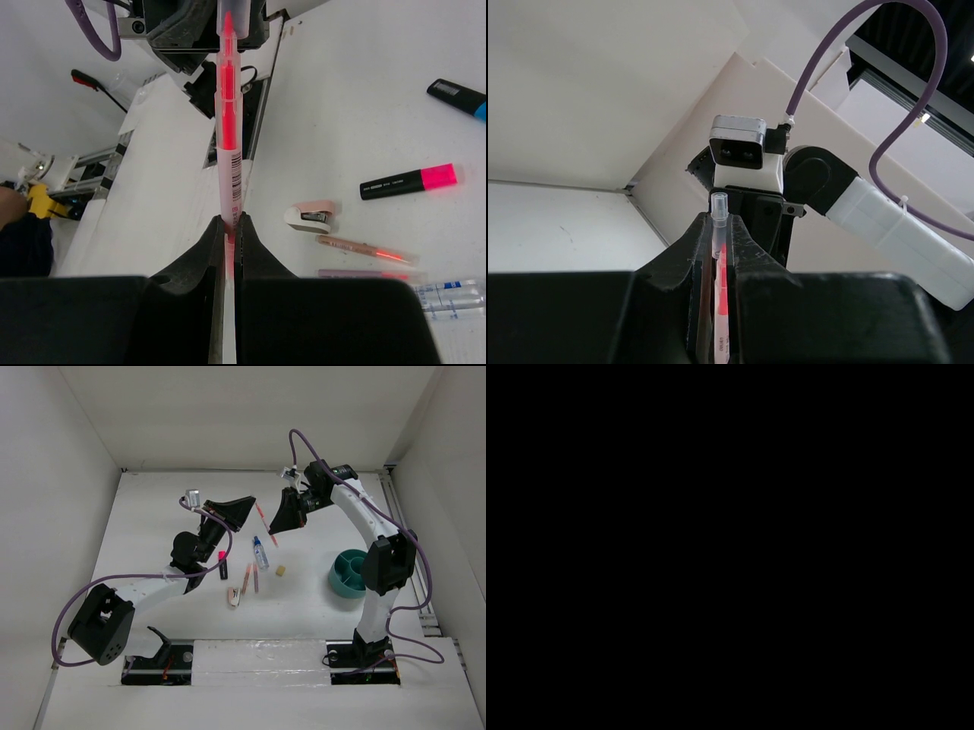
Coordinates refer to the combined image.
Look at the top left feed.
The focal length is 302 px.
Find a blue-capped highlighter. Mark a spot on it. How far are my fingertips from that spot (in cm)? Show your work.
Where the fingertips would meet: at (233, 222), depth ≈ 14.9 cm
Blue-capped highlighter: at (460, 98), depth ≈ 36.2 cm
Ahead = object depth - fingertip depth = 36.2 - 14.9 = 21.3 cm
Right of the fingertips ≈ 26.7 cm
Down from the fingertips ≈ -12.3 cm
Straight-line distance = √(ahead² + right² + down²) = √(21.3² + 26.7² + (-12.3)²) = 36.3 cm
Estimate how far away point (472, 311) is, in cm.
27.4
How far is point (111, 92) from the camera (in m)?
1.231
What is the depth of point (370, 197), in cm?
38.2
